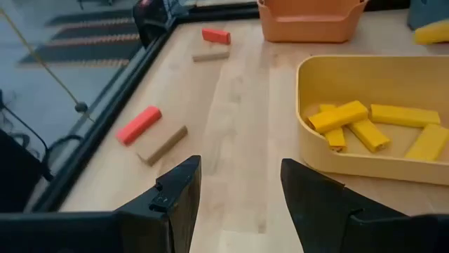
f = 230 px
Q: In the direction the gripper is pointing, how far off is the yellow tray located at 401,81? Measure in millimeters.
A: roughly 201 mm
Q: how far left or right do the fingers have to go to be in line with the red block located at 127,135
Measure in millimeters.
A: left 160 mm
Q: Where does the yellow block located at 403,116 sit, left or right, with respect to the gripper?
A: right
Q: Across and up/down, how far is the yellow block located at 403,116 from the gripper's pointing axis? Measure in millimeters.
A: right 220 mm, then down 30 mm
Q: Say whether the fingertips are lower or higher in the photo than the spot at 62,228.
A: higher
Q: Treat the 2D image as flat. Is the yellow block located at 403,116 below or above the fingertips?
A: above
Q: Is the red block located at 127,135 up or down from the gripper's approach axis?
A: down
